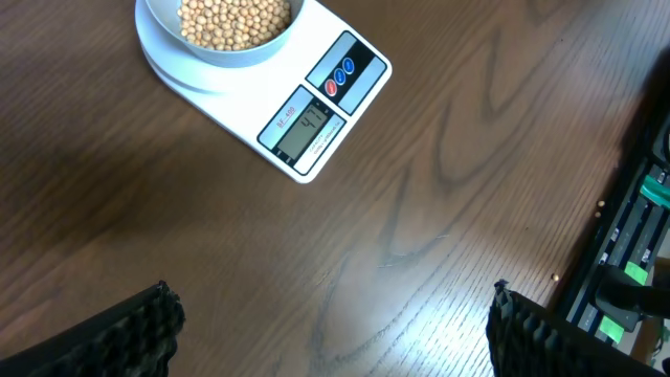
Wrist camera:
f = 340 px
distance camera the point at (158, 30)
Use cm. Number only.
Answer: 27.6
Farther one, the point at (409, 127) or the point at (197, 316)?
Answer: point at (409, 127)
Please verify whether the lens is less than 40 centimetres from the point at (278, 342).
Answer: yes
What's the depth to the point at (105, 269)? Use cm. Number only.
Answer: 28.2
